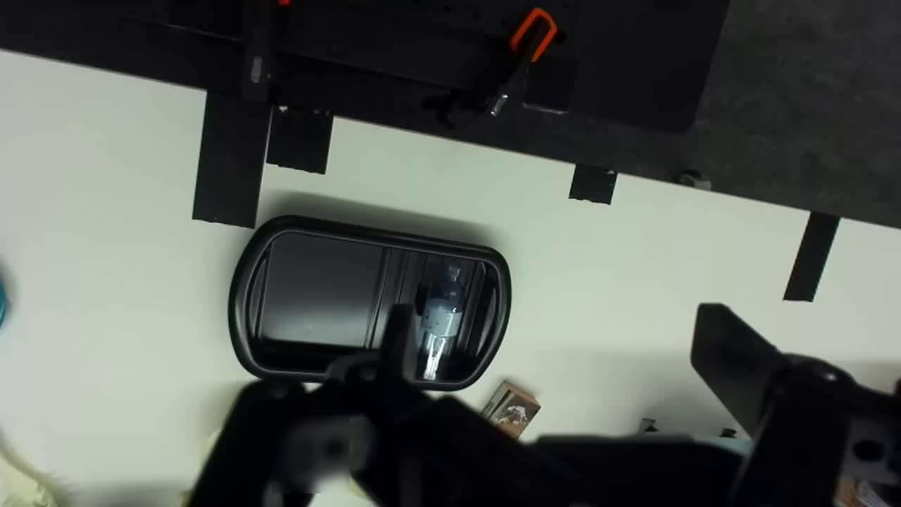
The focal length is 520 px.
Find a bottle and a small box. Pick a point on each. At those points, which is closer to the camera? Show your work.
Bottle: pixel (442, 312), depth: about 48.1 cm
Small box: pixel (511, 409), depth: about 53.8 cm
Depths: 48.1 < 53.8
Closer: bottle
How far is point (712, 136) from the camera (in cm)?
129.2
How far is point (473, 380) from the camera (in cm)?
51.3
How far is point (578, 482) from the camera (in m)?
0.075
